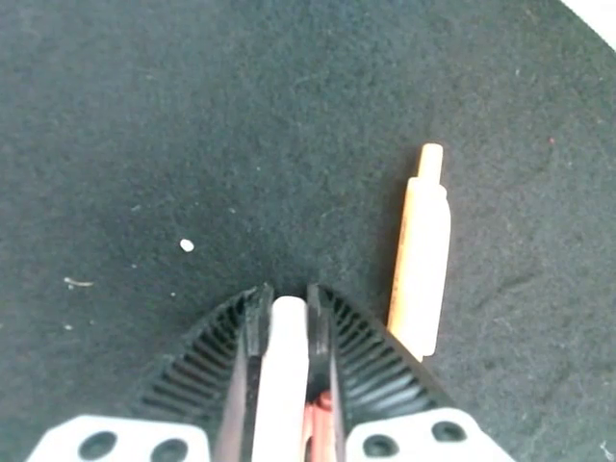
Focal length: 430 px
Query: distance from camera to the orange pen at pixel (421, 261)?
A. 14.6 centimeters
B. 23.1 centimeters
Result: A. 14.6 centimeters
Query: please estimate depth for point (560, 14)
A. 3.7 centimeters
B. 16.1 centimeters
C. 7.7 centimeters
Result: B. 16.1 centimeters
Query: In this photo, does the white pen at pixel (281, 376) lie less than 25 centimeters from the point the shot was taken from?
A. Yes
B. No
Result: A. Yes
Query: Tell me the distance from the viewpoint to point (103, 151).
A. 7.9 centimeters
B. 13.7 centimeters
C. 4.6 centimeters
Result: B. 13.7 centimeters
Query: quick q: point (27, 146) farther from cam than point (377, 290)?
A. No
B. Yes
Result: A. No
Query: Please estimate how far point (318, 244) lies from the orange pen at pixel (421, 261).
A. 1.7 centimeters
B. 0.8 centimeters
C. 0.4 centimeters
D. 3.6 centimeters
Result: D. 3.6 centimeters
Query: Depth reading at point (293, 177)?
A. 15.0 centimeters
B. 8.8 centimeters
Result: A. 15.0 centimeters
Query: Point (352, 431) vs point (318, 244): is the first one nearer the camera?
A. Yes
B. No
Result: A. Yes
